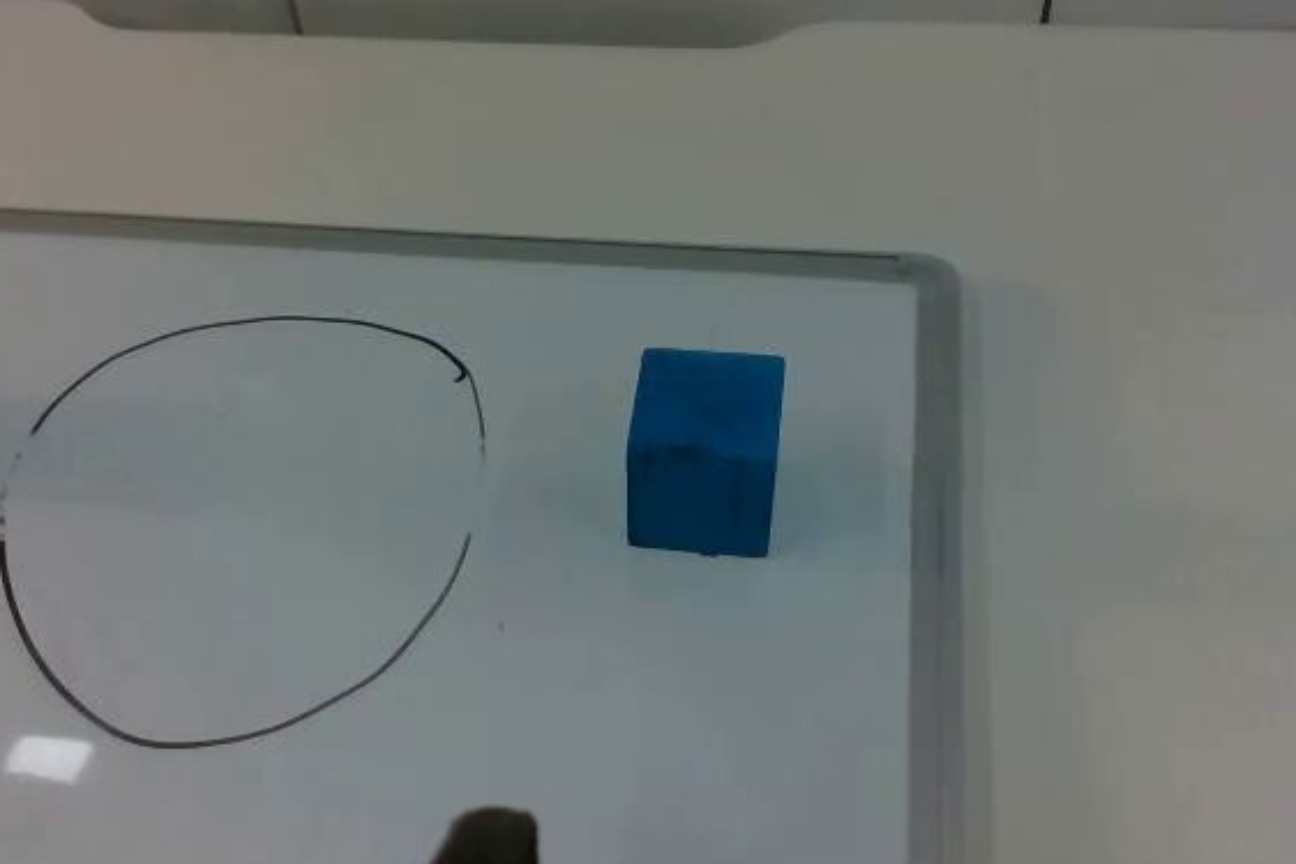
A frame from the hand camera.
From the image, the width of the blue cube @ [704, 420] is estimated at 47 millimeters.
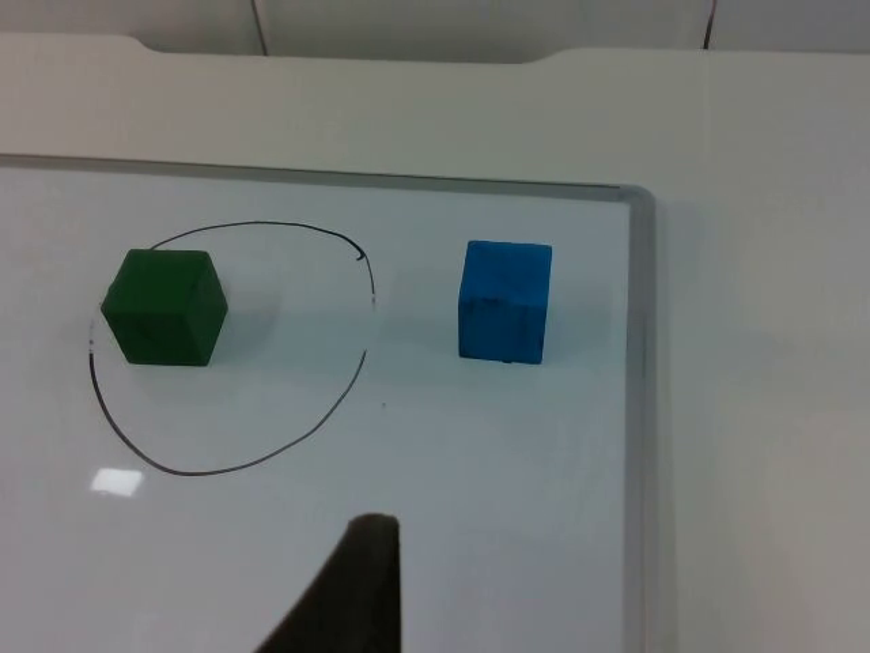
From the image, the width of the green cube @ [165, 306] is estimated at 74 millimeters.
